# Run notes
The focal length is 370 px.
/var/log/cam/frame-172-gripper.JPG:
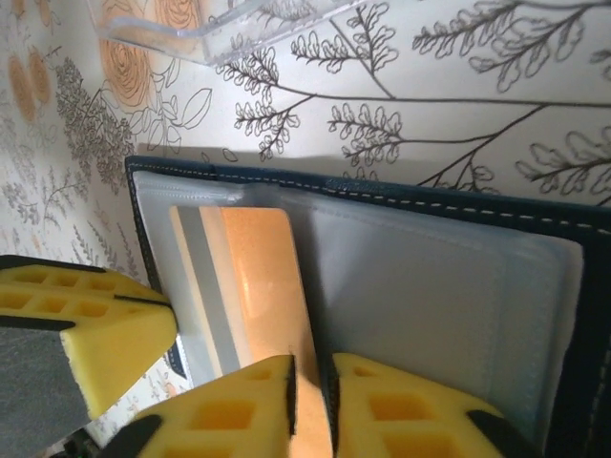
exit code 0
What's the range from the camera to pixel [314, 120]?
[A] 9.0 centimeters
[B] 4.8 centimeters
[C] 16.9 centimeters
A
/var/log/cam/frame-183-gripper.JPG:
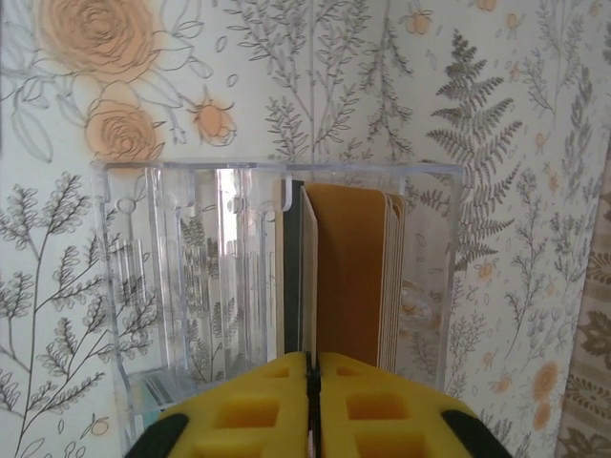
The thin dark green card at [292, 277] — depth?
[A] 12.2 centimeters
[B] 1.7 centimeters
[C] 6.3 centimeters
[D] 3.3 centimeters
A
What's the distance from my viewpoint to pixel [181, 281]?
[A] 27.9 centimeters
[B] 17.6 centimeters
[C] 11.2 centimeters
B
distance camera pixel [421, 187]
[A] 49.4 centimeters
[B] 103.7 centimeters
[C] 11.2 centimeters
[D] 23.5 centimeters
D
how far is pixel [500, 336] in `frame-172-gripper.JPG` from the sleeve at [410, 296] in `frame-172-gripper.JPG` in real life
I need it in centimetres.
1.7 centimeters.
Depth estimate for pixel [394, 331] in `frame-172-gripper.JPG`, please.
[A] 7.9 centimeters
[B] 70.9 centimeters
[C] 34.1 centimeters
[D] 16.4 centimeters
A
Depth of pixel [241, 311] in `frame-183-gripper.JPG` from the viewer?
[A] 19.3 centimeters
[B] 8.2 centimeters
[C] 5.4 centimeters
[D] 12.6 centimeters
A
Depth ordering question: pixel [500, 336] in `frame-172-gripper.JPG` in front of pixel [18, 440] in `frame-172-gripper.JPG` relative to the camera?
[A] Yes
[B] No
A
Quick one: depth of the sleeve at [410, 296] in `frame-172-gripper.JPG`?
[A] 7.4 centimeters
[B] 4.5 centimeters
A
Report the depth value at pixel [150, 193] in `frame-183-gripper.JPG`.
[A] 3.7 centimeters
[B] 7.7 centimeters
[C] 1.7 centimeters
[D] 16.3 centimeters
D
